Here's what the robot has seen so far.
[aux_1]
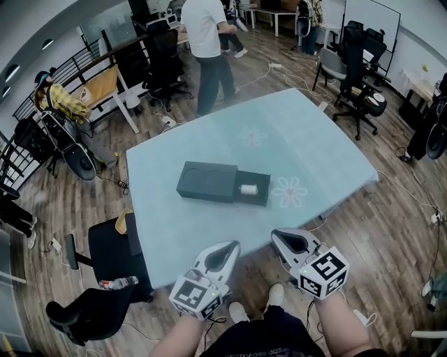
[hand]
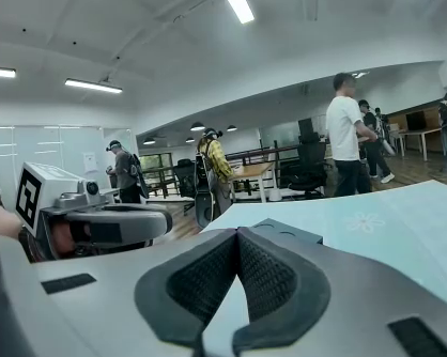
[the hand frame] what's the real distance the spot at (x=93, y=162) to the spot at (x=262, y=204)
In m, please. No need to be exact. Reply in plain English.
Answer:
approx 4.5 meters
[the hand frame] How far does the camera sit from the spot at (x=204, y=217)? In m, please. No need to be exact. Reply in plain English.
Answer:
The spot at (x=204, y=217) sits about 1.9 meters away.
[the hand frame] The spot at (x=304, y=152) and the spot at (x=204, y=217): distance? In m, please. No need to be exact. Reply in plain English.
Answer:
Close to 1.8 meters.
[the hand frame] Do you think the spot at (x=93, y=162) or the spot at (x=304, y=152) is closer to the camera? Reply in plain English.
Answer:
The spot at (x=304, y=152), it seems.
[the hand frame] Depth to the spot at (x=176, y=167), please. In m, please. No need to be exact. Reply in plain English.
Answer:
3.6 meters from the camera.
